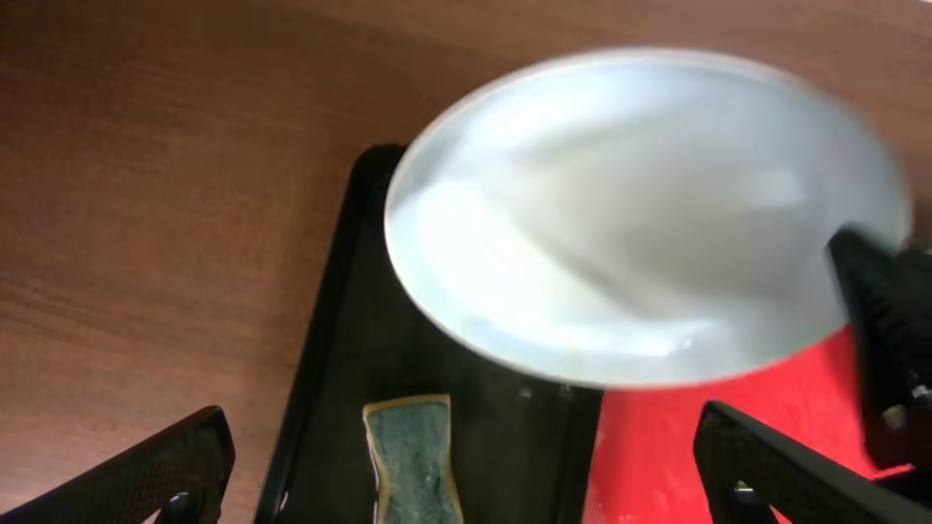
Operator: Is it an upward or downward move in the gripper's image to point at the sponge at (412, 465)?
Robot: down
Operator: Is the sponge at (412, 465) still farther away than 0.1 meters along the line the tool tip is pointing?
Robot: yes
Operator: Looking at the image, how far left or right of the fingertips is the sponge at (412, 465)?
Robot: left: 0.03 meters
